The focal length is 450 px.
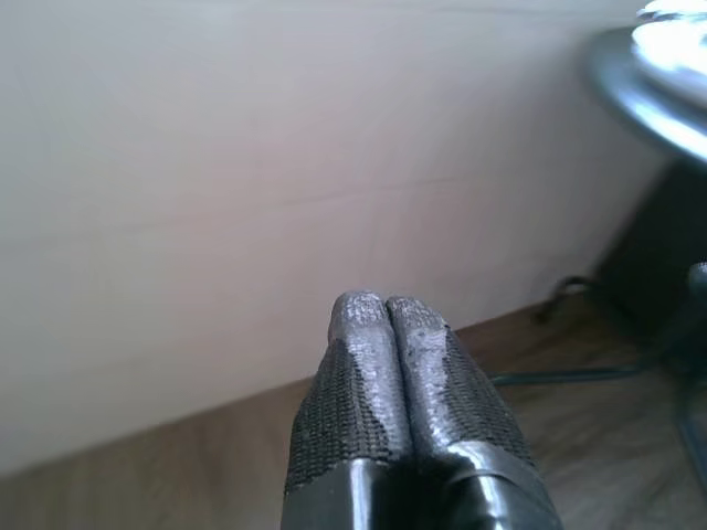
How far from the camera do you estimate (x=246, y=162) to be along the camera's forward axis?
551 millimetres

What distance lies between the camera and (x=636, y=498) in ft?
2.80

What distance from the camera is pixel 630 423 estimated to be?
3.161 feet

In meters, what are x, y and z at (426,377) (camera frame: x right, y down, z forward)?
(0.010, 0.016, 0.065)

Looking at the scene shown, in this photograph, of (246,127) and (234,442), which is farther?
(234,442)

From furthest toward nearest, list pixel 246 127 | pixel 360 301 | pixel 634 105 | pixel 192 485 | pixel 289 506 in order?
1. pixel 192 485
2. pixel 246 127
3. pixel 634 105
4. pixel 360 301
5. pixel 289 506

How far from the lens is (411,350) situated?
2.79 inches

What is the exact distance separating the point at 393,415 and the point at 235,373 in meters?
0.84

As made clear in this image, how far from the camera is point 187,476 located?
80.9cm

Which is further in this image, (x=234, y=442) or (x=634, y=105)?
(x=234, y=442)

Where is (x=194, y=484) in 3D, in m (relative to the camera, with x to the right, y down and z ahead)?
(-0.291, 0.395, 0.803)

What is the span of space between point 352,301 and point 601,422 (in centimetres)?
106.8

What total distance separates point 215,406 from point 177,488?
0.15 meters

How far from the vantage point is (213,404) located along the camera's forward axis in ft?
2.92

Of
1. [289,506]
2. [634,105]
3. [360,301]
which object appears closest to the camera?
[289,506]

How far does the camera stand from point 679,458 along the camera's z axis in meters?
0.92

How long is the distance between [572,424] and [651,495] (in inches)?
6.89

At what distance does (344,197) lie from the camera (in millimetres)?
646

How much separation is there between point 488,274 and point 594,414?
0.38 meters

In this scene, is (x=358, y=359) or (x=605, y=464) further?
(x=605, y=464)

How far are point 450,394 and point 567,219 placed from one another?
97.3cm

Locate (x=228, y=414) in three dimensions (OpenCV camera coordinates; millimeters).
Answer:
(-251, 292, 872)

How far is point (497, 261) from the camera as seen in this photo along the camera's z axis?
937 millimetres
